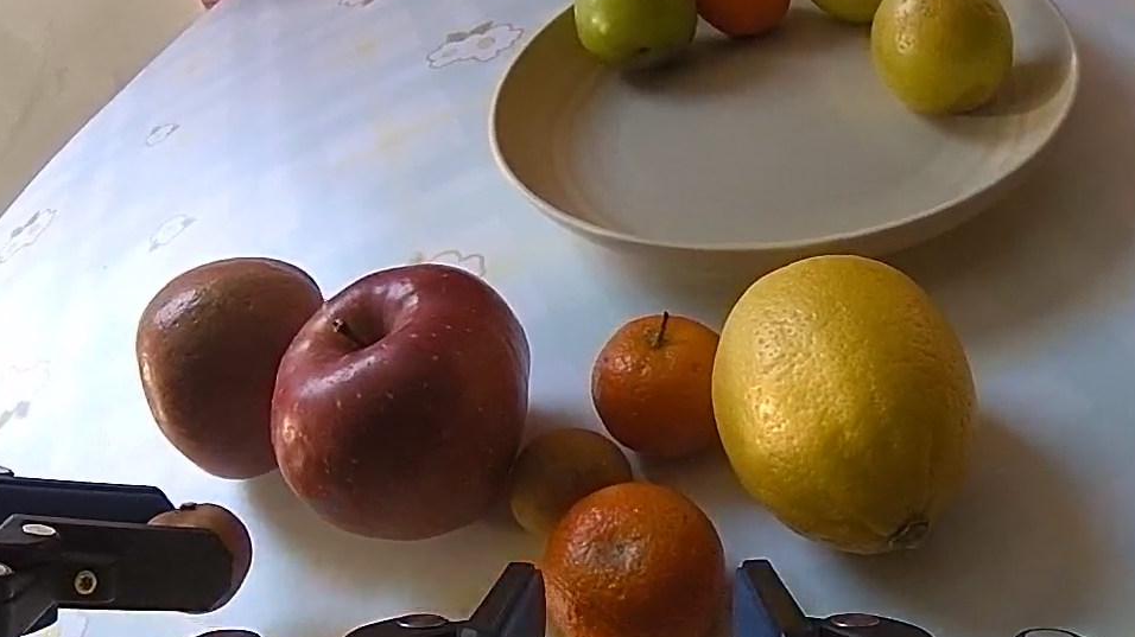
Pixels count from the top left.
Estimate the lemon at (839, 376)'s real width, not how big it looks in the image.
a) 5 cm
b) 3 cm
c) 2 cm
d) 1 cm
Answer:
a
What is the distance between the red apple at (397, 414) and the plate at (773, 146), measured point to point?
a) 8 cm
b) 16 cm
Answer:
b
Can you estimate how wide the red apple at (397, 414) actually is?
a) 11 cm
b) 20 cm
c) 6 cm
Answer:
c
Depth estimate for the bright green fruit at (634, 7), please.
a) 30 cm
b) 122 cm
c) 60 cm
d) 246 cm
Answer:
a
